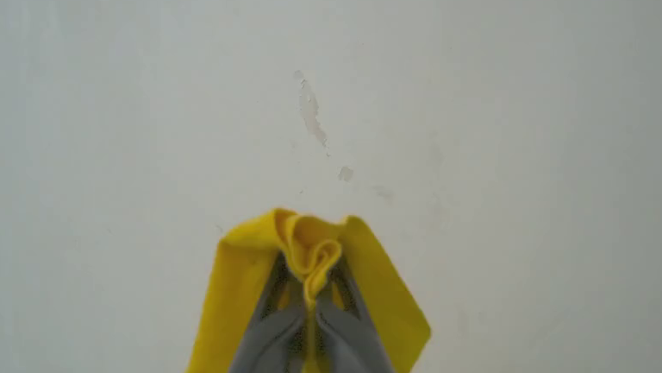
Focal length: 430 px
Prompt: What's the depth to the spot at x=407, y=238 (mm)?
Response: 435 millimeters

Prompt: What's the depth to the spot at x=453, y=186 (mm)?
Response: 415 millimeters

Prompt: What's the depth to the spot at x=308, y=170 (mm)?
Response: 473 millimeters

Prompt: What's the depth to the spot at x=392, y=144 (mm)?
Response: 435 millimeters

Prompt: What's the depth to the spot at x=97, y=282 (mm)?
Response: 617 millimeters

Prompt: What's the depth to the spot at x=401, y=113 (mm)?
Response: 430 millimeters

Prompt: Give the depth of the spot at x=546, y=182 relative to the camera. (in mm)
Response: 384 millimeters

